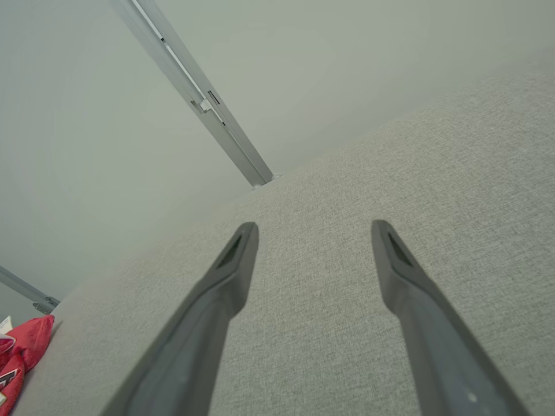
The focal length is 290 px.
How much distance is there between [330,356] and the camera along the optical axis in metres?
0.188

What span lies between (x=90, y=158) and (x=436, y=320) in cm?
91.1

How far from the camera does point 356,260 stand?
23.0 centimetres

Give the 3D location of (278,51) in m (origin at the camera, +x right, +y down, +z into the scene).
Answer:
(0.004, -0.336, 0.611)

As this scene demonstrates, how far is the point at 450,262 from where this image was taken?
187mm

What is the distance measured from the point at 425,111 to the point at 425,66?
13.02 inches

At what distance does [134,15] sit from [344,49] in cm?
43.5

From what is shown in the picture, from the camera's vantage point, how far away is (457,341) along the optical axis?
0.193ft

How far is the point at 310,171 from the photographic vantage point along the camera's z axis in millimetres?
408

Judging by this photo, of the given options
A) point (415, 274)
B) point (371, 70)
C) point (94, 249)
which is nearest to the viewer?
point (415, 274)

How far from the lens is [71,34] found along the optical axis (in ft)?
2.029

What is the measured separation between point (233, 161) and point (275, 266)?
0.538 m

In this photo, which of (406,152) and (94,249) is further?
(94,249)

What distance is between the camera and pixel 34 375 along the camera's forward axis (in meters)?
0.404

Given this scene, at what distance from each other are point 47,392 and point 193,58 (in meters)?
0.620

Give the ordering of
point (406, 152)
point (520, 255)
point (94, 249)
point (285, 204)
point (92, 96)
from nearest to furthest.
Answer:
1. point (520, 255)
2. point (406, 152)
3. point (285, 204)
4. point (92, 96)
5. point (94, 249)

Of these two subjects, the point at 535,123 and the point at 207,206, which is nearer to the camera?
the point at 535,123

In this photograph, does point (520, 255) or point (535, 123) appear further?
point (535, 123)

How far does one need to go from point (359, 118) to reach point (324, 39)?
19.4cm

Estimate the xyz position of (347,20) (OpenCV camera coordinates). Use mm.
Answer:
(143, -385, 567)

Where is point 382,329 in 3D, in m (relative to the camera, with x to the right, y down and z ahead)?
(0.069, 0.080, 0.182)

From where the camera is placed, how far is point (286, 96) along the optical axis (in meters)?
0.665

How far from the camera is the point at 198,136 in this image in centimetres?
73.9
